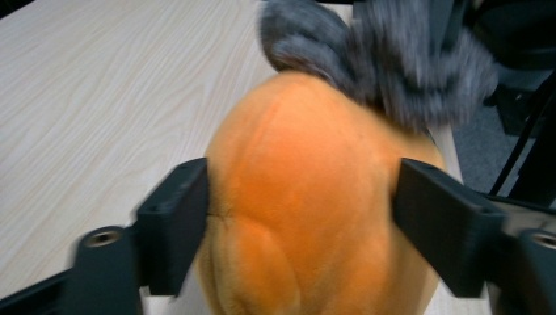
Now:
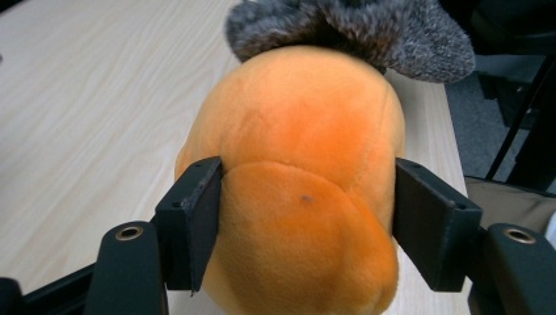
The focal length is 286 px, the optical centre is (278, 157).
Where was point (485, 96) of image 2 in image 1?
[484, 102]
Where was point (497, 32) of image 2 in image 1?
[499, 46]
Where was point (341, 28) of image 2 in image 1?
moved
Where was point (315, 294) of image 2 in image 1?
out of view
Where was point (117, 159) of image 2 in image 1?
[99, 183]
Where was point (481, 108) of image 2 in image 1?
[481, 115]
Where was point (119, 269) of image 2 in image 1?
on the gripper
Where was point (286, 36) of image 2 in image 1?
moved
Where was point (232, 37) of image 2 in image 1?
moved
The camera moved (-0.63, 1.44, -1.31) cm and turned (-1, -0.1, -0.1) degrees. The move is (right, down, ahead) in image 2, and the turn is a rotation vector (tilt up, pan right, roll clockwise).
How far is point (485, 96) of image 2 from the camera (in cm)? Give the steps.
Same point in image 1: (484, 102)
Lens distortion: small
With the camera's turn undone = (484, 102) rotated by (1, 0.1, 0.1) degrees = (486, 97)
Parallax in x = 486 - 485 = 1 px, too small to triangulate
Depth: about 122.6 cm
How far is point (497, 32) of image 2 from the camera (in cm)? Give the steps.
Same point in image 1: (499, 46)
Lens distortion: small
With the camera's turn undone = (499, 46) rotated by (1, 0.1, 0.1) degrees = (502, 40)
Parallax in y = 40 - 32 = 8 px, too small to triangulate
Depth: about 27.2 cm
